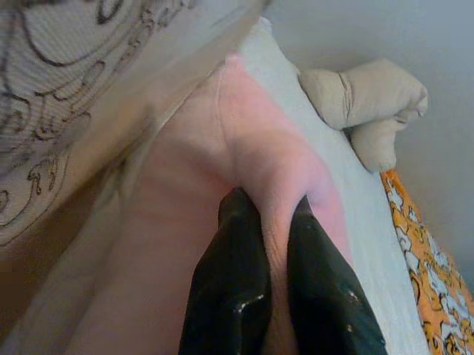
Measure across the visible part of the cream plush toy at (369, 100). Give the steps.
Physical span ≈ 28.5 cm
Endpoints: (337, 129), (404, 70)
Apparent span = √((404 − 337)² + (129 − 70)²) = 89 px
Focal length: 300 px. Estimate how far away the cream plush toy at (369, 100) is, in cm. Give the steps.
Depth = focal length × physical span ÷ apparent span = 300 × 28.5 ÷ 89 = 96.1 cm
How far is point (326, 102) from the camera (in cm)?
94.2
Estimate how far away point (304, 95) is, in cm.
94.5
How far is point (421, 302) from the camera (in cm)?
81.0
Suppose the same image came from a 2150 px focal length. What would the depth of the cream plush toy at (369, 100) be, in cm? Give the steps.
Depth = focal length × physical span ÷ apparent span = 2150 × 28.5 ÷ 89 = 688.5 cm
